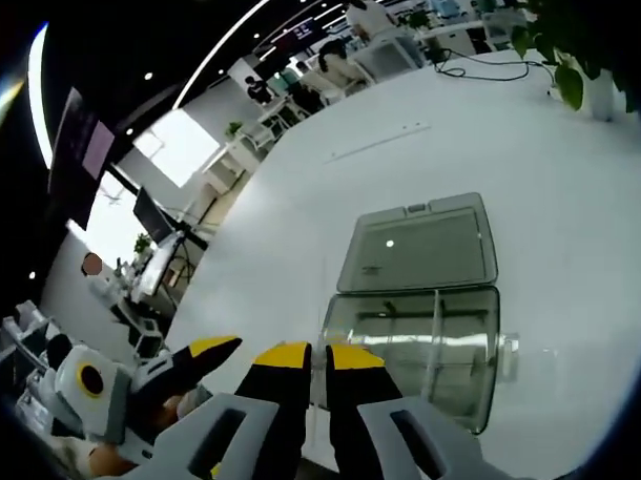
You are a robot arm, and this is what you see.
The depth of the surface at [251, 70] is 393.6 cm.
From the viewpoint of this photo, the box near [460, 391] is 12.8 cm away.
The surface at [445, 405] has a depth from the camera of 12.8 cm.
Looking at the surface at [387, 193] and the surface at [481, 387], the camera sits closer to the surface at [481, 387].
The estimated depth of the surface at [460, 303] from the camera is 16.6 cm.
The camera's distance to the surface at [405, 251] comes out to 22.5 cm.
